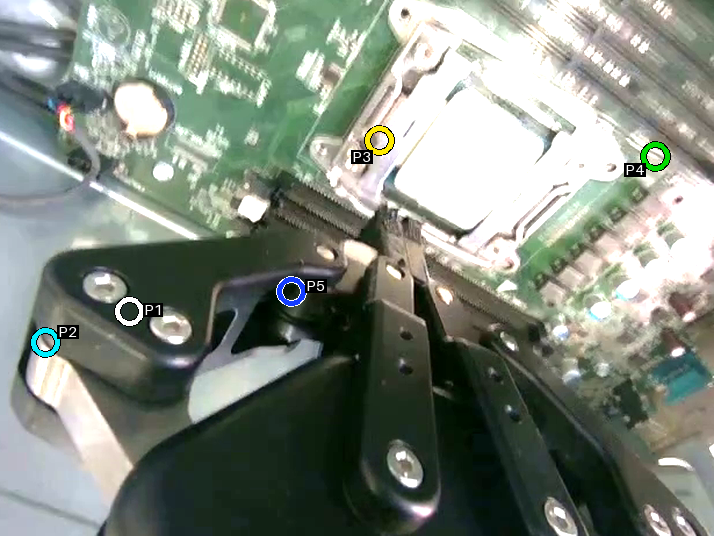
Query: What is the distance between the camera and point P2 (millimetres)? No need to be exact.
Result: The depth is 69 millimetres.
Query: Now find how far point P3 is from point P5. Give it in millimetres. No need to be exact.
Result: I'd say 85 millimetres.
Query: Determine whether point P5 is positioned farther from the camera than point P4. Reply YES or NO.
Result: NO
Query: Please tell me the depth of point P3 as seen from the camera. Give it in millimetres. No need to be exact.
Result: About 169 millimetres from the camera.
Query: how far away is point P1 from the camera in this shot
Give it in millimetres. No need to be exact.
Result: 69 millimetres, roughly.
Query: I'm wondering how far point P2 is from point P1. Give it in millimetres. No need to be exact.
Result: It comes to 13 millimetres.
